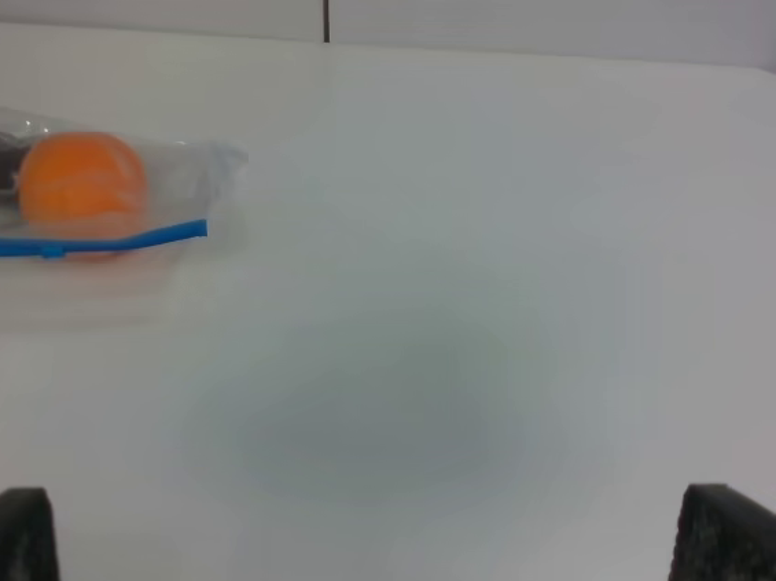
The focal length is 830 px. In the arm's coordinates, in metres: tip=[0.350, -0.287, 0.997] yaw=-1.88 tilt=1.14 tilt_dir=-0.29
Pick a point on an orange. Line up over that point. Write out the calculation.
Orange: at (81, 179)
Where the gripper would land: below the image
Offset right in the image ≈ -0.142 m
Offset up in the image ≈ 0.328 m
Image right, in the arm's axes = (cos(yaw), sin(yaw)) = (cos(-1.88), sin(-1.88)) = (-0.304, -0.953)
Image up, in the arm's axes = (-sin(yaw), cos(yaw)) = (0.953, -0.304)
Move = offset right × image right + offset up × image up = -0.142 × (-0.304, -0.953) + 0.328 × (0.953, -0.304) = (0.356, 0.036) m
New position = tip + move = (0.350, -0.287) + (0.356, 0.036) = (0.706, -0.251) m
Distance to move = √(0.356² + 0.036²) = 0.358 m
Lined up already (within 0.02 m)? 0.358 ≥ 0.02, so no
